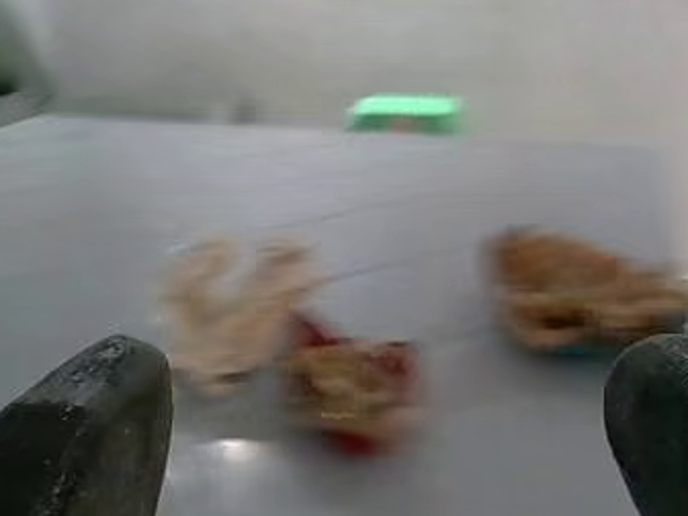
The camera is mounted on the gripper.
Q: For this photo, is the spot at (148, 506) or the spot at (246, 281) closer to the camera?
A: the spot at (148, 506)
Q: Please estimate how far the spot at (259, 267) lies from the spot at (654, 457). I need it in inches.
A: 14.9 inches
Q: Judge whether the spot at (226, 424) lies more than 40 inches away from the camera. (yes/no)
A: no
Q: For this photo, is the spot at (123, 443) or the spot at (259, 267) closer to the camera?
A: the spot at (123, 443)
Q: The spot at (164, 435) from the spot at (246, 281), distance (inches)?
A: 13.3 inches
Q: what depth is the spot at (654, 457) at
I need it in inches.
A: 3.5 inches
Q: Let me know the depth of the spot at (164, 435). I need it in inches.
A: 3.9 inches
